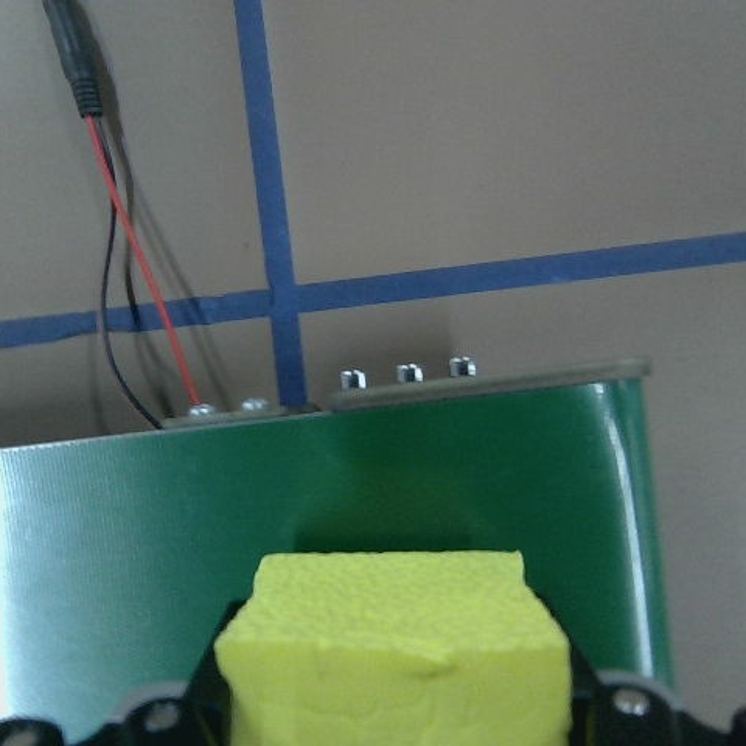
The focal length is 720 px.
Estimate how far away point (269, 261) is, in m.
0.253
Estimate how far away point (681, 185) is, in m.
0.244
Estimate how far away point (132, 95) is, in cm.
25.8
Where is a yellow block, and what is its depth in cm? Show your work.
Position in the image: (390, 648)
Opposite edges: (216, 648), (568, 648)
Apparent size = 568 - 216 = 352 px
True size ≈ 6.2 cm
Distance from the camera = focal length × true size / apparent size = 720 × 6.2 / 352 = 12.7 cm
